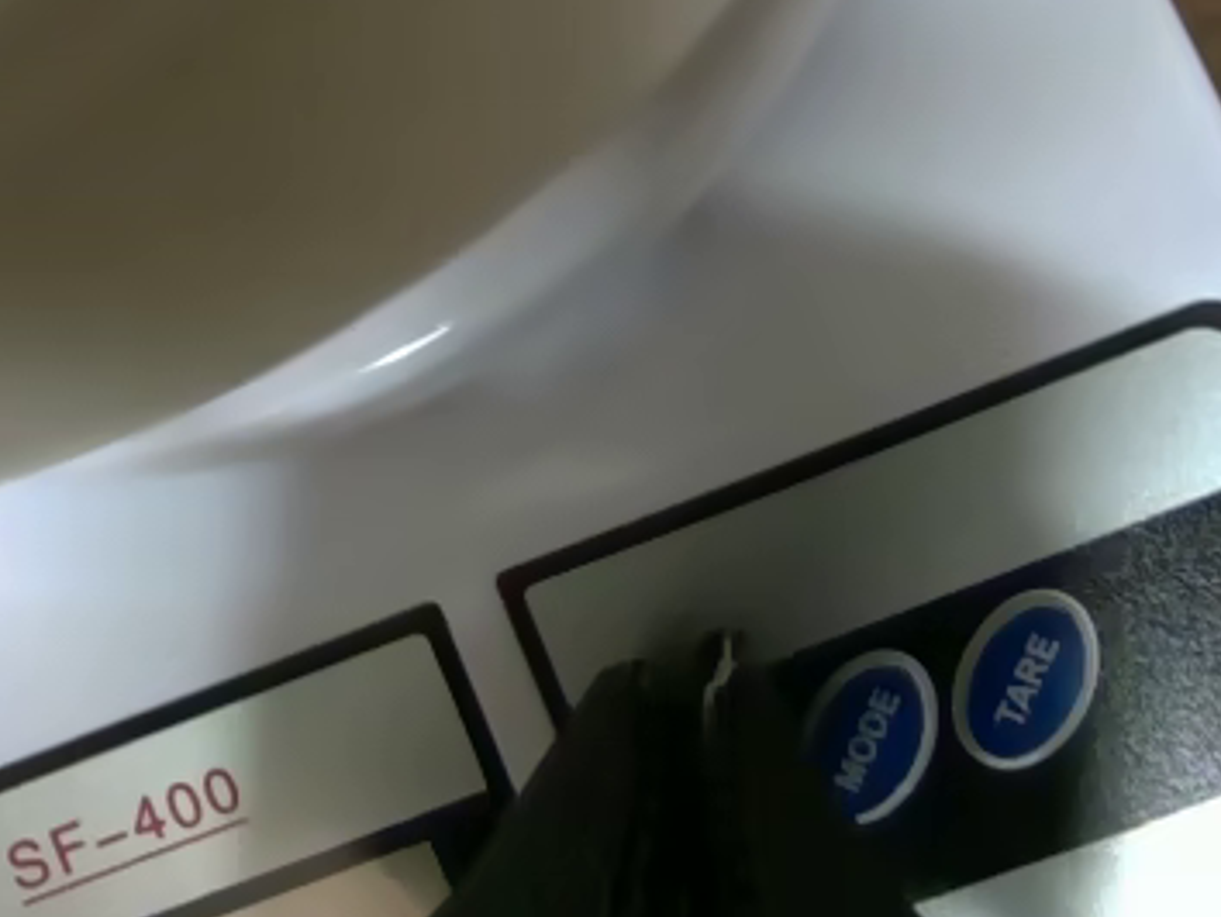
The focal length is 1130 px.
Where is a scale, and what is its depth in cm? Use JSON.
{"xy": [932, 429], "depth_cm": 9.4}
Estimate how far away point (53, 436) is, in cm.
9.8
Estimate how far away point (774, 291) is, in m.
0.10
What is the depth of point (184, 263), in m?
0.09
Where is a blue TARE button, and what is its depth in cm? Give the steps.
Pixel: (1022, 687)
Opposite edges: (984, 763), (1068, 597)
Apparent size = sqrt((1068 - 984)^2 + (763 - 597)^2) = 186 px
Physical size ≈ 1.5 cm
Depth = focal length * physical size / apparent size = 1130 * 1.5 / 186 = 9.1 cm
